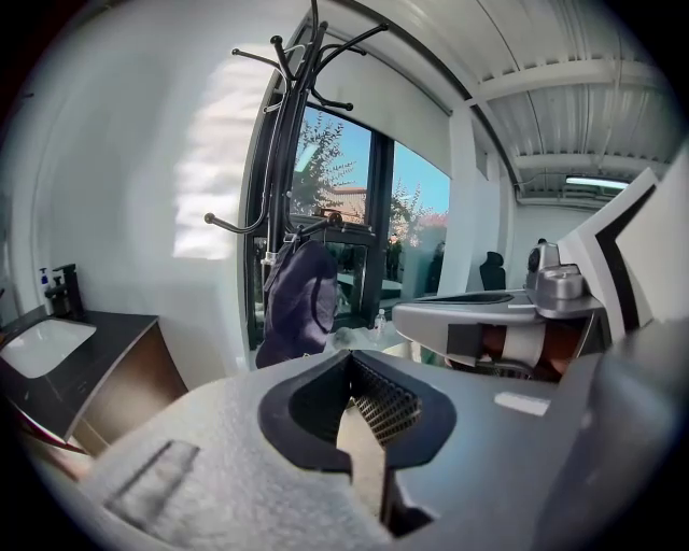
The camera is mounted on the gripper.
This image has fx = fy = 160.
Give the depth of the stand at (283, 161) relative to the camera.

25.3 cm

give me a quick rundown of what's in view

A black coat stand with something dark purple hanging on it is in front of a dark-framed window, with trees and blue sky outside. There's a white sink in a dark counter on the left, and grey robot hardware fills the foreground and the right side. Sunlight is falling on the white wall.

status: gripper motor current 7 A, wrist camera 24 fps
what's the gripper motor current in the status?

The gripper motor current is 7 A.

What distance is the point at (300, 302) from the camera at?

21.7 cm

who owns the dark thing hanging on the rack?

Can't tell who owns it from the photo.

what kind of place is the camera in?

It's an indoor room with white walls, big dark-framed windows and a corrugated ceiling.

